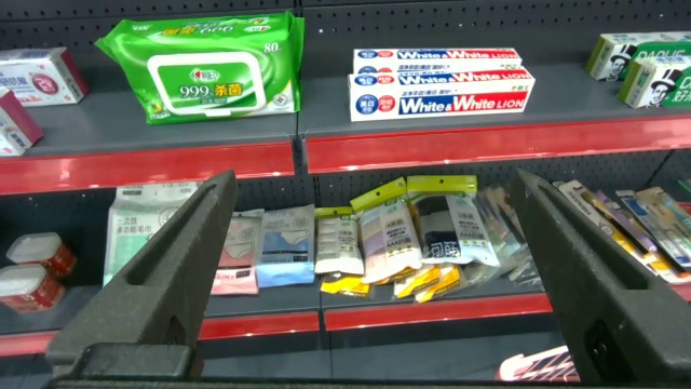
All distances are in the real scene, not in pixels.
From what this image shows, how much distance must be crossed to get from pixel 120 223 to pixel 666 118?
865mm

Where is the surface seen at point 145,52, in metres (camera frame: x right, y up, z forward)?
(-0.198, 0.143, 0.353)

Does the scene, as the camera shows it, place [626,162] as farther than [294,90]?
Yes

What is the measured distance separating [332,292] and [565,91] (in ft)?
1.654

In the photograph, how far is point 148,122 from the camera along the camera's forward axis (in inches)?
16.43

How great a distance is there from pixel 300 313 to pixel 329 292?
6.8cm

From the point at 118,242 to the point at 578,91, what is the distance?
78.8 centimetres

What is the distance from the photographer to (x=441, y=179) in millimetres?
793

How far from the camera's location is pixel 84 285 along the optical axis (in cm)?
76.4

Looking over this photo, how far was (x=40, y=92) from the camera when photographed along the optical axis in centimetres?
44.6

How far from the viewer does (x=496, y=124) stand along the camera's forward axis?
39.5cm

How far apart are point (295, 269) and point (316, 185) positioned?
0.205 meters

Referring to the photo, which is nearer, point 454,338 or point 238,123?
point 238,123

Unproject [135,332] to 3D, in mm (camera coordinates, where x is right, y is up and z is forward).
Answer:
(-40, -26, 68)

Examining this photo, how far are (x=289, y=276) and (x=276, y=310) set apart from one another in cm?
6.8

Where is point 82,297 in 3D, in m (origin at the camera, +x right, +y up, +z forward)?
(-0.544, -0.210, 0.742)

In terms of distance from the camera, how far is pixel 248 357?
91.6 cm

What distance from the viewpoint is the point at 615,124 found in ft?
1.336

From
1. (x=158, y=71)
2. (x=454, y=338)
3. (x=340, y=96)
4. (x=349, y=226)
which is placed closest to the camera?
(x=158, y=71)

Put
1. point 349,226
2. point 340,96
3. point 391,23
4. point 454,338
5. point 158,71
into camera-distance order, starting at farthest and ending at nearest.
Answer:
point 454,338 > point 349,226 > point 391,23 > point 340,96 > point 158,71

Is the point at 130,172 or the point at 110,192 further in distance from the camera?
the point at 110,192

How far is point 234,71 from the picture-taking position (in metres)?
0.371

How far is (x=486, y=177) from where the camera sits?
2.723 ft
